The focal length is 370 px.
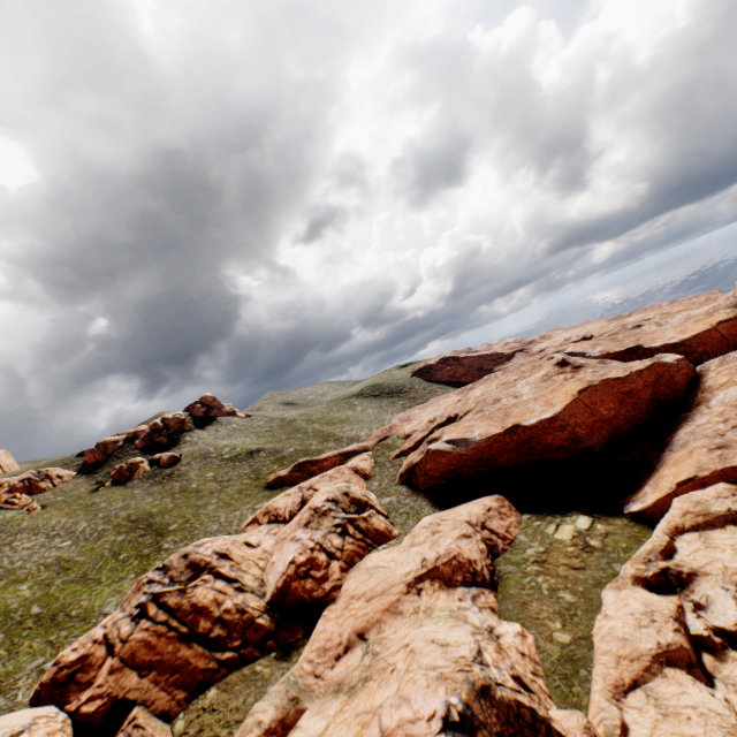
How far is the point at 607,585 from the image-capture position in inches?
1137

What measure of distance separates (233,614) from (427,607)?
1660 cm

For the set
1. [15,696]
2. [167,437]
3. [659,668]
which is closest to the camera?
[659,668]

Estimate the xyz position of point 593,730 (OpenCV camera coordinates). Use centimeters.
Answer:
(1158, 1863, 1895)

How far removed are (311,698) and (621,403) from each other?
45.3 m

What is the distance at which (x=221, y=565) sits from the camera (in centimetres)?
3500

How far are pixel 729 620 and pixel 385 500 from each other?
32.9 meters

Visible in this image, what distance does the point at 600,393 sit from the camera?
4503 cm

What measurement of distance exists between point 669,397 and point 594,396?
46.2 ft

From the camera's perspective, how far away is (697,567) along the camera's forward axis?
25.9 metres

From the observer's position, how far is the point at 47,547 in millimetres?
50594

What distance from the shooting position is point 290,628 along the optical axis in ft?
103

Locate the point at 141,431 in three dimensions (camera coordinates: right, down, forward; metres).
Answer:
(-49.10, 13.55, 79.56)

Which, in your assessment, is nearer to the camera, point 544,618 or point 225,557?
point 544,618

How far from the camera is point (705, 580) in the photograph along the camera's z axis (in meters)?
25.2

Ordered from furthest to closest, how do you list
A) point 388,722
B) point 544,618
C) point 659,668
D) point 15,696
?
1. point 15,696
2. point 544,618
3. point 659,668
4. point 388,722

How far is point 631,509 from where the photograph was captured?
35312 millimetres

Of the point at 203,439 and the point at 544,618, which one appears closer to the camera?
the point at 544,618

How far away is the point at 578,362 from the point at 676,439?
74.0 feet

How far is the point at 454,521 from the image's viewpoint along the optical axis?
37031 mm

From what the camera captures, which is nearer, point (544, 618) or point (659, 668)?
point (659, 668)

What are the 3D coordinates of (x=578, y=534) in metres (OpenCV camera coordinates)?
(20.00, 15.83, 35.06)

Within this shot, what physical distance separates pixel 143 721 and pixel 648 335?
84806 millimetres
